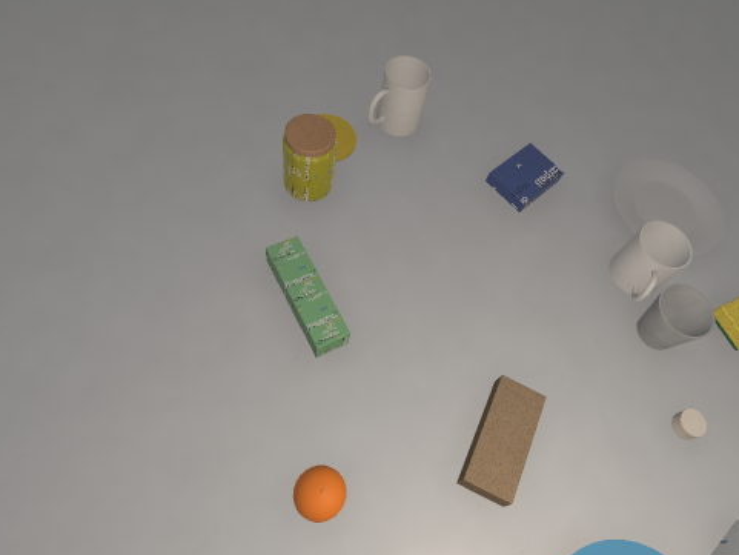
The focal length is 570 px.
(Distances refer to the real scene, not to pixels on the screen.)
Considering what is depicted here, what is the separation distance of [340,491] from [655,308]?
0.524 metres

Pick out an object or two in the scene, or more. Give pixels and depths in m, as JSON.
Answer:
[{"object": "box", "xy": [524, 177], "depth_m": 0.971}, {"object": "cylinder", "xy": [689, 425], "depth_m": 0.805}, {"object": "mug", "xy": [641, 268], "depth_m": 0.863}]

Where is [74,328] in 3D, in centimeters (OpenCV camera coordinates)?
(-39.4, 6.8, 79.1)

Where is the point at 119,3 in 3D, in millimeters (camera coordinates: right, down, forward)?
(-461, -506, 1072)

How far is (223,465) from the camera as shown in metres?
0.734

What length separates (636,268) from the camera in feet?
2.857

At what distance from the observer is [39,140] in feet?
3.010

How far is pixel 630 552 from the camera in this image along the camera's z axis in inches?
28.47

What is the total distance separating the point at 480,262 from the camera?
91.4 centimetres

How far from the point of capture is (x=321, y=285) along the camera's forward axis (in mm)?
818

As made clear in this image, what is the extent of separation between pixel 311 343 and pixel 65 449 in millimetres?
322

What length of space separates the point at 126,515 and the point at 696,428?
0.768 meters

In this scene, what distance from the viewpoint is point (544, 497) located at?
760mm

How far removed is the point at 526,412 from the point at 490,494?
119mm

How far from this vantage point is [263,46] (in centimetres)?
106.9
